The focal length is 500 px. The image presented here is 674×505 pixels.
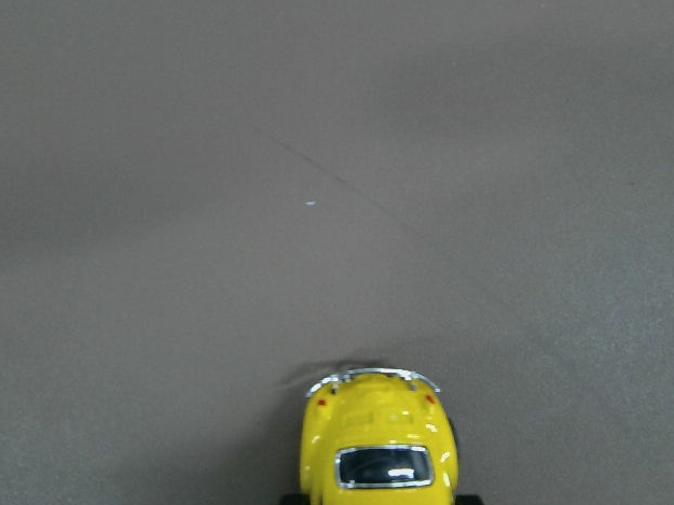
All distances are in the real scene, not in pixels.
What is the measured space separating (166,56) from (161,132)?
0.095 feet

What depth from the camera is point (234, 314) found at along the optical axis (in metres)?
0.172

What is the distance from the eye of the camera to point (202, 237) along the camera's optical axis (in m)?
0.175

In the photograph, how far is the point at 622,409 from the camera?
17.0 cm

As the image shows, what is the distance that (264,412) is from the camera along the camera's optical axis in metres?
0.167

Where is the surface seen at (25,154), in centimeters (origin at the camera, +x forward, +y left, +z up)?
(17.7, 11.1, 3.5)

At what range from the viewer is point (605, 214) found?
179mm

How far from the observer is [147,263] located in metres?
0.174

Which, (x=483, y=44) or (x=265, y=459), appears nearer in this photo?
(x=265, y=459)

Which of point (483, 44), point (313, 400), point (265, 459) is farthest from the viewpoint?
point (483, 44)

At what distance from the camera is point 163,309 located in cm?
17.2

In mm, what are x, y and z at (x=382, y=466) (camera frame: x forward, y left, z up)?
(123, -11, -53)

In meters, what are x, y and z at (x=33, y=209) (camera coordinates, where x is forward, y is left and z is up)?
(0.175, 0.107, 0.015)

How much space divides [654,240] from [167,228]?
0.174 metres

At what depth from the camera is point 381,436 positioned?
0.128 metres

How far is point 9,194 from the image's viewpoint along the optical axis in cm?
17.6

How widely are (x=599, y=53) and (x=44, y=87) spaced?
20.5cm

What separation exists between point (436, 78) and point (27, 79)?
0.149 m

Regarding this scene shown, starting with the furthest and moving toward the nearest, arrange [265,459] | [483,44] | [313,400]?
[483,44] → [265,459] → [313,400]

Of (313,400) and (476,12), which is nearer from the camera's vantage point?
(313,400)

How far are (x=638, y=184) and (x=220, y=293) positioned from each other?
0.511 ft

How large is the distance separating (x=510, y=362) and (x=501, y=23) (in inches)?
4.93
